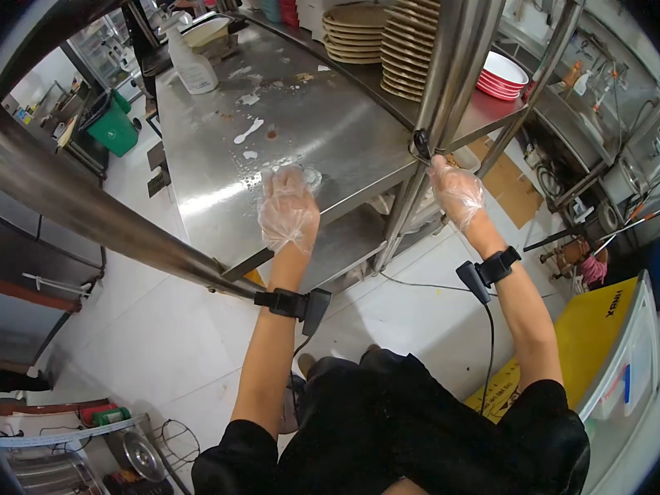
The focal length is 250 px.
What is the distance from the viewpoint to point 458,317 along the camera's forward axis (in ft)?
4.411

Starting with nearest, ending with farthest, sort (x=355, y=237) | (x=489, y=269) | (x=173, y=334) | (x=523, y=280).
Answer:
1. (x=523, y=280)
2. (x=489, y=269)
3. (x=355, y=237)
4. (x=173, y=334)

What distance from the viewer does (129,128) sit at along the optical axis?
5.522 feet

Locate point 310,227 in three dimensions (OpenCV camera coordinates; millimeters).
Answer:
(-28, -29, 365)

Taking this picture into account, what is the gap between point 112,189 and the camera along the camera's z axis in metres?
1.759

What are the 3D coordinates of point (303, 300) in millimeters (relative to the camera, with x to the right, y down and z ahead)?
(-38, 76, 355)

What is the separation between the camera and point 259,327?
329 mm

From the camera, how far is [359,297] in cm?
132.6

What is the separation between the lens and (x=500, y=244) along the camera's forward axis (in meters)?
0.304

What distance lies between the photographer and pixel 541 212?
4.719 ft

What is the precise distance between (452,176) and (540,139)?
2.045 meters

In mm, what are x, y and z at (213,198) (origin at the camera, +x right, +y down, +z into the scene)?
(-216, -92, 431)

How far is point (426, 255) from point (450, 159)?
2.301 ft

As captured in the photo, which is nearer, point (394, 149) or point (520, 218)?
point (394, 149)

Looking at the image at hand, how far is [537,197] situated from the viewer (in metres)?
1.470

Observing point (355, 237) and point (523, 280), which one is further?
point (355, 237)

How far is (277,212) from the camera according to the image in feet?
1.143

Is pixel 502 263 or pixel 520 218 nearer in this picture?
pixel 502 263

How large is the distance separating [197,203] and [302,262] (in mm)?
245

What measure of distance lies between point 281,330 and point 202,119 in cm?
52.5

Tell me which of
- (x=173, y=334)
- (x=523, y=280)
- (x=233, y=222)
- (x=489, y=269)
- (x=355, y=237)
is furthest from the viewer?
(x=173, y=334)

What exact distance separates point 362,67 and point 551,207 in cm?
195.2

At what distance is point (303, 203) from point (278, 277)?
11.3 cm
